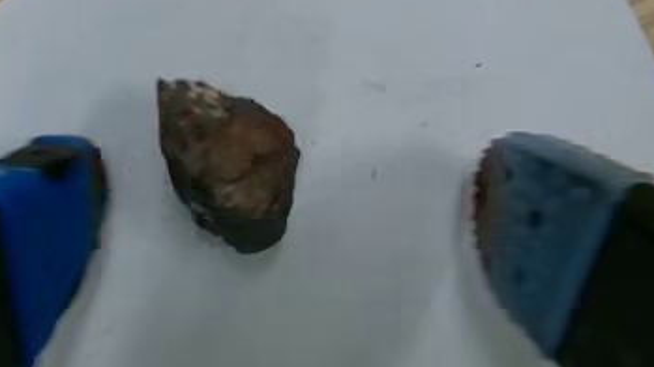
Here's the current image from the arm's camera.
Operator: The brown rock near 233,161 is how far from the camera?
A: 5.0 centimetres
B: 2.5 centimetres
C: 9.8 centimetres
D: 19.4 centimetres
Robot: C
